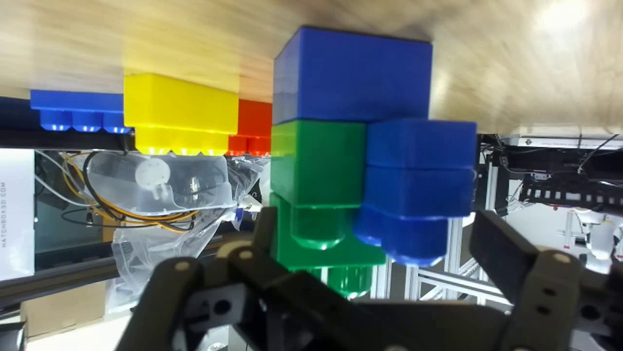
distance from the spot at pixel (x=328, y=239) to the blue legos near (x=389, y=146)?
5.0 centimeters
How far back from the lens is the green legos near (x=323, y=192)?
15.5 centimeters
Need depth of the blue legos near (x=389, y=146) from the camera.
14.4 centimeters
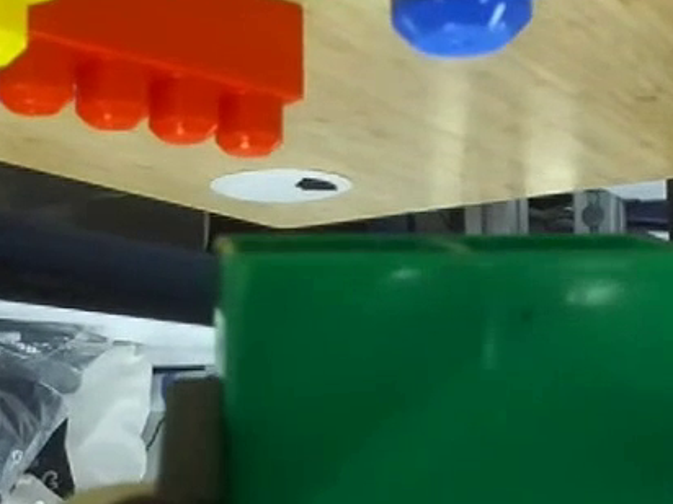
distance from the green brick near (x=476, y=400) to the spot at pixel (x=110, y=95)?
30.0 centimeters
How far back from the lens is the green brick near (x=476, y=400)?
14.6 centimeters
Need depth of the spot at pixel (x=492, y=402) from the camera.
14.7 centimeters
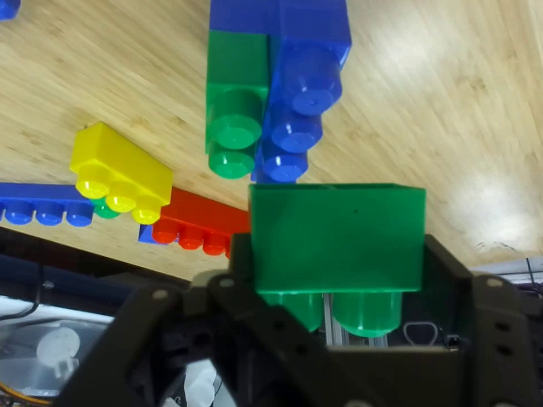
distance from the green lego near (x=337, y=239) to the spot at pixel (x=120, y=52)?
21.9 centimeters
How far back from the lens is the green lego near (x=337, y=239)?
14.7 centimeters
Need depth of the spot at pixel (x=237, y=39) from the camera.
21.9 centimeters
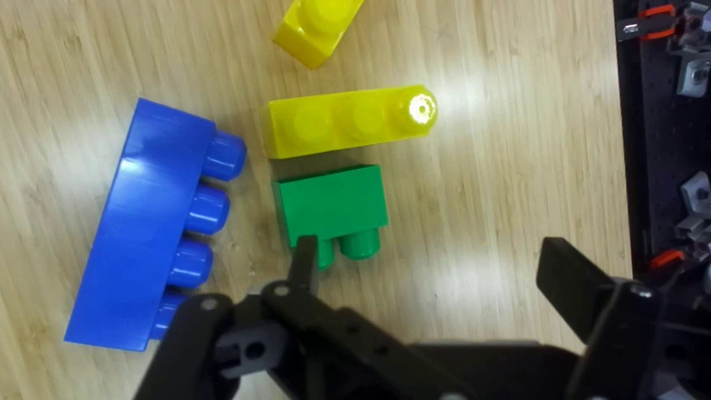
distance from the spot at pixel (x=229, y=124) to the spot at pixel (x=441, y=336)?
21.8 centimeters
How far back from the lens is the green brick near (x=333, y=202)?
23.5 centimeters
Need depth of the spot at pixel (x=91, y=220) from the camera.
22.8 centimeters
